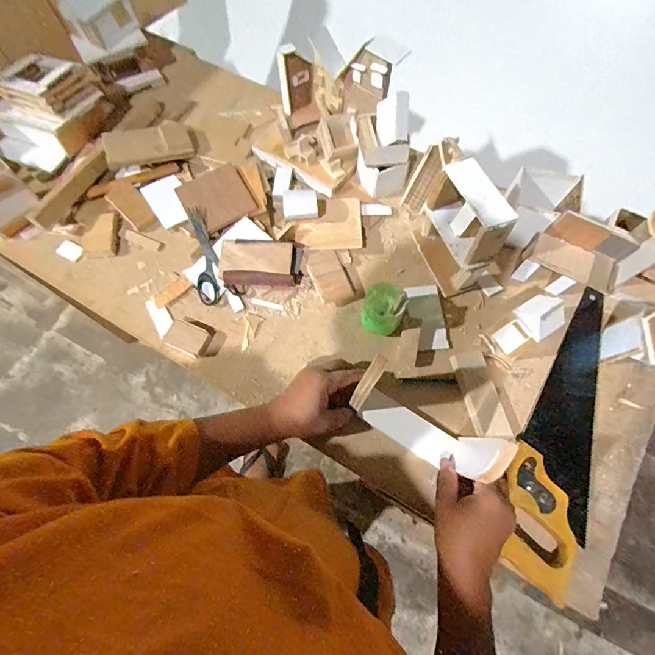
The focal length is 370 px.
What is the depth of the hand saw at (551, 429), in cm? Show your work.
Edges: (585, 288), (561, 608)
Physical size across the view ~ 41.3 cm
Apparent size = sqrt((585 - 561)**2 + (608 - 288)**2) = 321 px
Distance = focal length * physical size / apparent size = 370 * 41.3 / 321 = 47.6 cm
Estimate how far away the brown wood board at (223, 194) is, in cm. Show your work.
Edges: (185, 210), (245, 180)
Physical size across the view ~ 10.2 cm
Apparent size = sqrt((245 - 185)**2 + (210 - 180)**2) = 67 px
Distance = focal length * physical size / apparent size = 370 * 10.2 / 67 = 56.3 cm
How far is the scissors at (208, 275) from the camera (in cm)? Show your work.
Edges: (198, 209), (210, 305)
Physical size across the view ~ 14.4 cm
Apparent size = sqrt((210 - 198)**2 + (305 - 209)**2) = 97 px
Distance = focal length * physical size / apparent size = 370 * 14.4 / 97 = 54.9 cm
